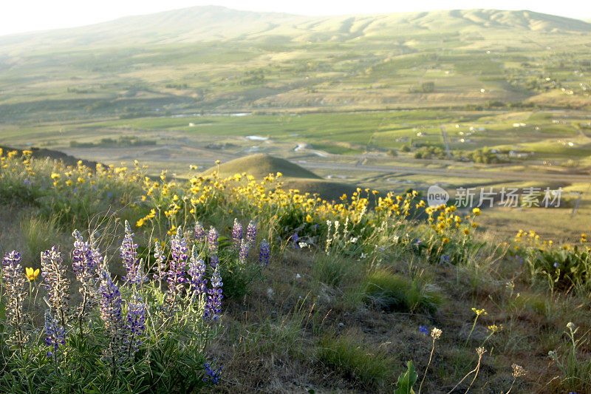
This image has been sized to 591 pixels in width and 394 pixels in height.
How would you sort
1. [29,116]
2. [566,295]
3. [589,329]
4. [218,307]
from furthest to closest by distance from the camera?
[29,116]
[566,295]
[589,329]
[218,307]

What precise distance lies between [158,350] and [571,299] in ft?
15.2

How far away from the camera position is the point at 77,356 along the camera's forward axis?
5.95ft

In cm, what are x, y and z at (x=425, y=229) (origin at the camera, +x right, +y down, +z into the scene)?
(210, 52, 663)

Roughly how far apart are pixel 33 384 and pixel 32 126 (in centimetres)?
6564

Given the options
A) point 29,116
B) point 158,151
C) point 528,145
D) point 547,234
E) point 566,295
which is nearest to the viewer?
point 566,295

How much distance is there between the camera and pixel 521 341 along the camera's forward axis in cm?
370

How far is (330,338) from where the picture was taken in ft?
9.64

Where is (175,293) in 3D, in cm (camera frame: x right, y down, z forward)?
(-60, 48, 207)

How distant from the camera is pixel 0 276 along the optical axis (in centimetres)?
269

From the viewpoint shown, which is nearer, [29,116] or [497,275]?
[497,275]

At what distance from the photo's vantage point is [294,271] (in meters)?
4.17

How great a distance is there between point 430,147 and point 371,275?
52.9 m

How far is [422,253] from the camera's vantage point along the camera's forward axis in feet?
18.2

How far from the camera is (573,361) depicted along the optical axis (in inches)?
119

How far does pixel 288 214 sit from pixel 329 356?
264 centimetres

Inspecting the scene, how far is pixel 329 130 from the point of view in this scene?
6788cm

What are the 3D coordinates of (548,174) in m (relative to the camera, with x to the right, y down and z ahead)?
(25.78, -2.33, 42.03)

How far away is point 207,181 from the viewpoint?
5.91 meters

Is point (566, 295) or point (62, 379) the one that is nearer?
point (62, 379)

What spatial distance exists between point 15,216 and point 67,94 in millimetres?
86652

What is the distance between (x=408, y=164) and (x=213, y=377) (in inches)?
1924
